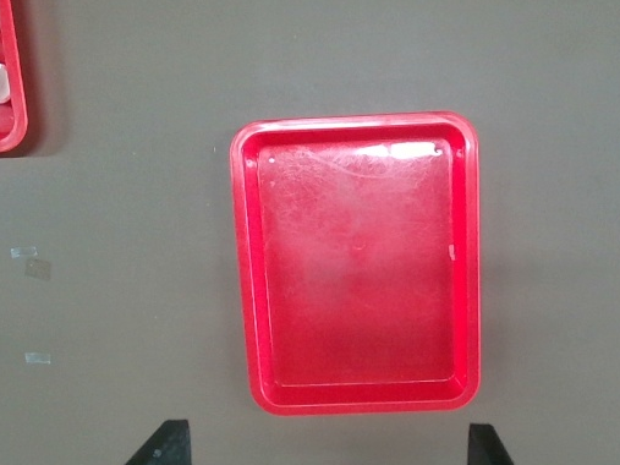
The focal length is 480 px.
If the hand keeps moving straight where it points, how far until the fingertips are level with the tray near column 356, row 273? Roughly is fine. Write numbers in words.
Thirty-nine centimetres.

